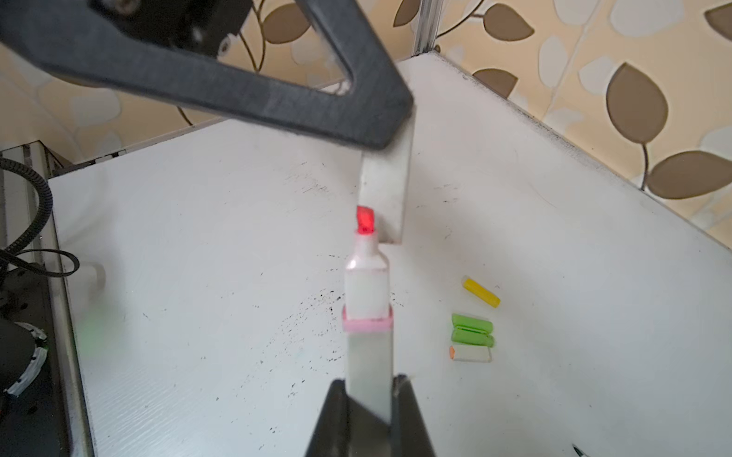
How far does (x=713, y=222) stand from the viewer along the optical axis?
1.477 feet

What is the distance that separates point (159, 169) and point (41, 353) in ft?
0.781

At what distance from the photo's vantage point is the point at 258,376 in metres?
0.299

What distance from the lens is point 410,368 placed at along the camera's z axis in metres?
0.312

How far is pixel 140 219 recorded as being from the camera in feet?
1.274

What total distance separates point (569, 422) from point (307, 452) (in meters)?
0.328

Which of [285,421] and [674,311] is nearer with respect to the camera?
[285,421]

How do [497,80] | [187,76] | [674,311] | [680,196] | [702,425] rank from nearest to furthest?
[187,76]
[702,425]
[674,311]
[680,196]
[497,80]

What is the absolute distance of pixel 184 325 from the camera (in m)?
0.320

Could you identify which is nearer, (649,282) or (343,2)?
(343,2)

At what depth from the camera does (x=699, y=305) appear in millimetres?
373

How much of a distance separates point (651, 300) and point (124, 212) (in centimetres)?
65.0

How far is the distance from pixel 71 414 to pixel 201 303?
0.123m

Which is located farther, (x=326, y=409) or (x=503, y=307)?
(x=503, y=307)

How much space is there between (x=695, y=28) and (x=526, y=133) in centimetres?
22.3

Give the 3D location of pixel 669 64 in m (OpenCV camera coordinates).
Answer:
(0.415, -0.212, 0.417)

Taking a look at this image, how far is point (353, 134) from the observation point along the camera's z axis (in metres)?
0.076

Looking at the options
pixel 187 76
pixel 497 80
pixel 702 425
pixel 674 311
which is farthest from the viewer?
pixel 497 80

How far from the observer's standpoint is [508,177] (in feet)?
1.555

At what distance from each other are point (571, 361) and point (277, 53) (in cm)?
61.4

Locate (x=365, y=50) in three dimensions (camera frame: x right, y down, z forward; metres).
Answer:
(0.000, -0.039, 0.072)

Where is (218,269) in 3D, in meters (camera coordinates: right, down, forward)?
(-0.167, 0.043, 0.358)

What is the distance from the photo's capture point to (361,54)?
7.2cm
